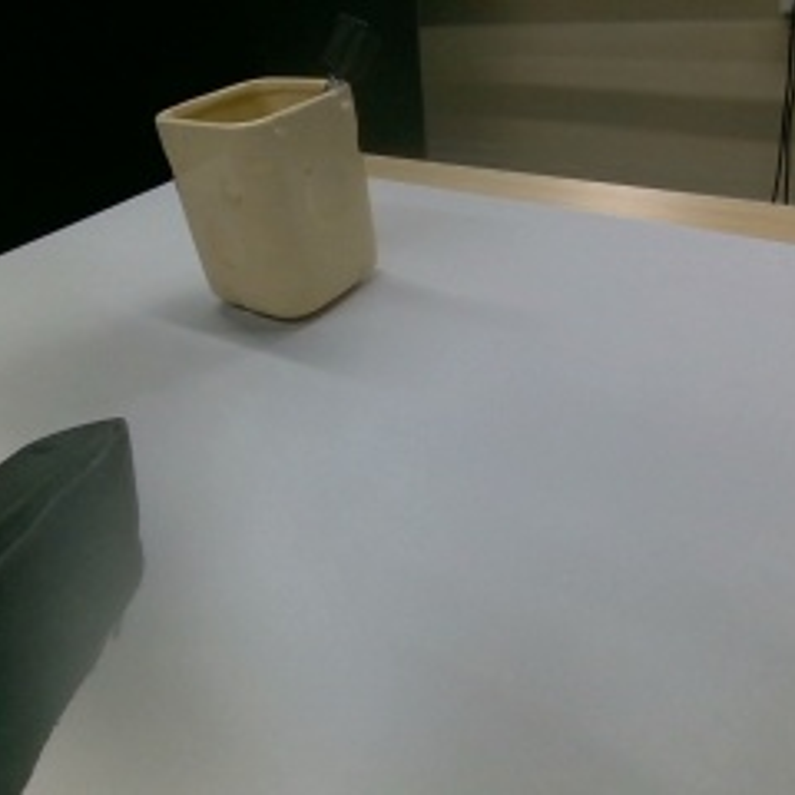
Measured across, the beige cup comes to 3.8 in.
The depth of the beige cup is 13.1 in.
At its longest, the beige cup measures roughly 5.3 in.
